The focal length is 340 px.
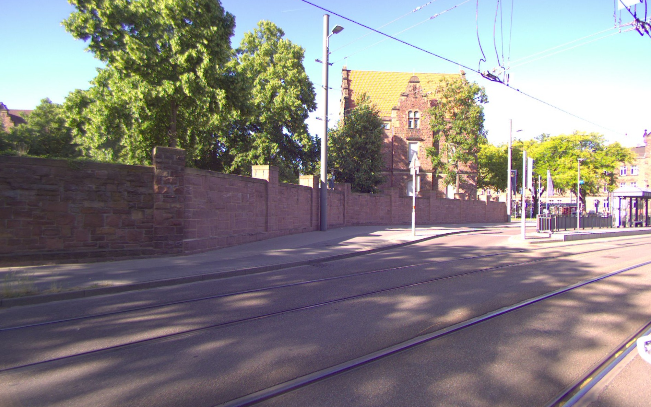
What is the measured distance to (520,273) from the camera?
7667 mm

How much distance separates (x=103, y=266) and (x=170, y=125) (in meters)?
11.8

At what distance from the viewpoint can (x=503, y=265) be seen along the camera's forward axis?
8895 millimetres

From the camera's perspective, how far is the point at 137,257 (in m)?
8.39

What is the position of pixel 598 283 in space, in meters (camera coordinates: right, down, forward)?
(5.63, 1.58, 6.94)

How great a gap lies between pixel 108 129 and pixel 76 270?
9952 millimetres

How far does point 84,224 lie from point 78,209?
357mm

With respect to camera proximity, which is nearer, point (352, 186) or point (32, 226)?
point (32, 226)

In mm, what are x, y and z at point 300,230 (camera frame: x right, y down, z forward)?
(-1150, 1194, 15470)

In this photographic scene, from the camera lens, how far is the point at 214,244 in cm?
1017

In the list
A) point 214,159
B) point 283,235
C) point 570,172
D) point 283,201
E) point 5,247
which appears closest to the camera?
point 5,247

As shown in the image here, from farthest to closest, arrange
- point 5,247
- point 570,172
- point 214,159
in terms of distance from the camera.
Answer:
1. point 570,172
2. point 214,159
3. point 5,247

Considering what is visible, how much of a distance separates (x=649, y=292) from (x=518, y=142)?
6060 centimetres

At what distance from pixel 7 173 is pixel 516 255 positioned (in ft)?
44.5

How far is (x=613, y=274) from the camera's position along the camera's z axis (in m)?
7.85

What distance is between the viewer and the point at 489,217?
34423mm

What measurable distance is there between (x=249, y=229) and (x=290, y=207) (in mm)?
3285

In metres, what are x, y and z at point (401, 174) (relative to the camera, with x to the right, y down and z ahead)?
(9.84, -3.52, 43.39)

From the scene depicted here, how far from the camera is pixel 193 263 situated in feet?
25.9

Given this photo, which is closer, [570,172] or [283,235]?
[283,235]

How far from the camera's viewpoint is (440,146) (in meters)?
40.2

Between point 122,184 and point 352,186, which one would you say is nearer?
point 122,184

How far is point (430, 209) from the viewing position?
27.6 metres
